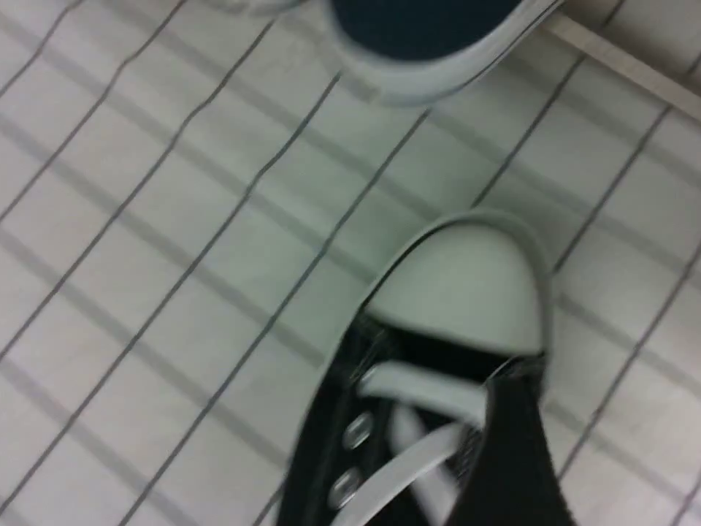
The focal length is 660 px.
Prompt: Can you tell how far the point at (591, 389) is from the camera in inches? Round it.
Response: 11 in

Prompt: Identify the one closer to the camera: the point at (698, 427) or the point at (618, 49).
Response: the point at (698, 427)

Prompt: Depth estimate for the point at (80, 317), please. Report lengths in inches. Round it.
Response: 13 in

